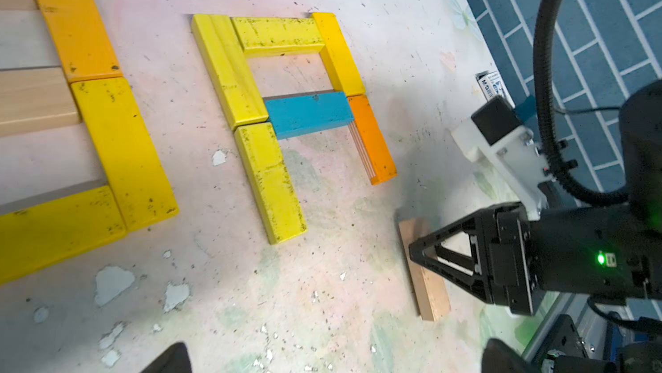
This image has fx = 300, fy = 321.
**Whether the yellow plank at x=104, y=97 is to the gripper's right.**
No.

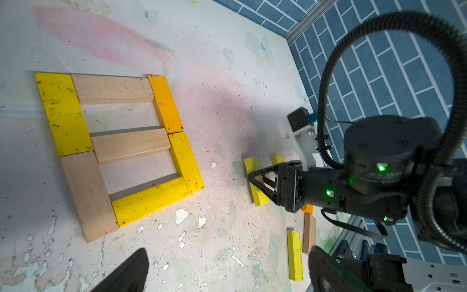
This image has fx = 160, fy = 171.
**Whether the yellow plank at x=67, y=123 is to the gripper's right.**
No.

